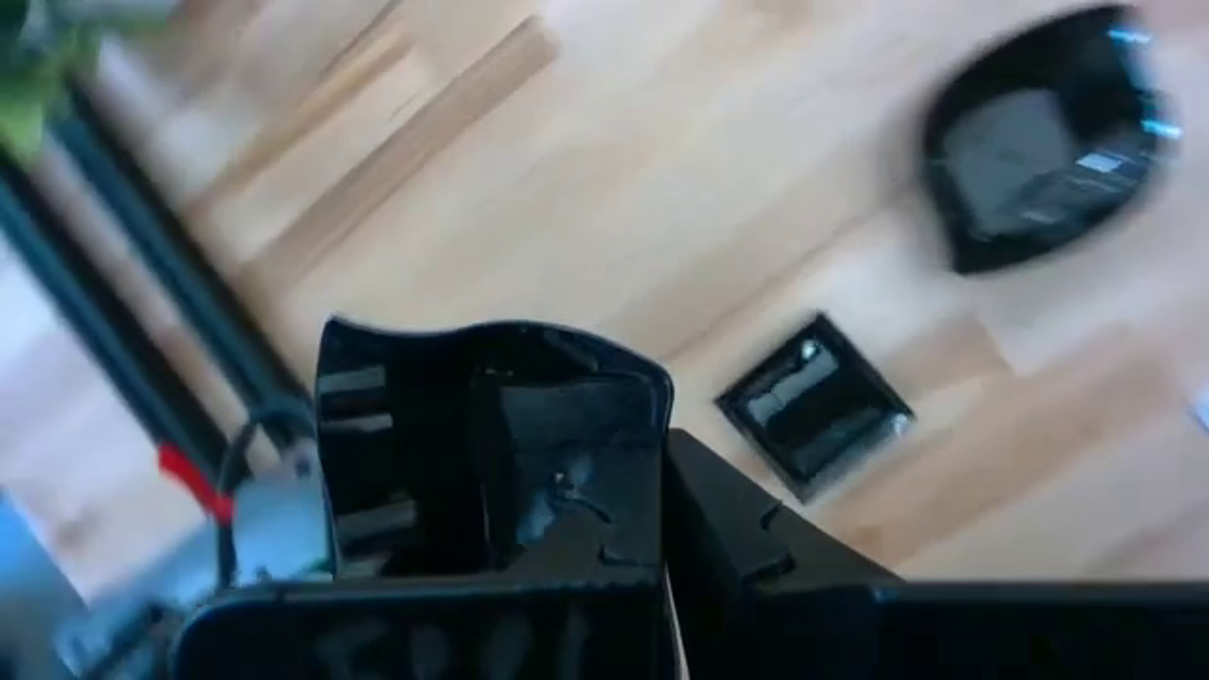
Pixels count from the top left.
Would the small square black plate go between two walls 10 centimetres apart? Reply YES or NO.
YES
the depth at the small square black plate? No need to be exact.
About 27 centimetres.
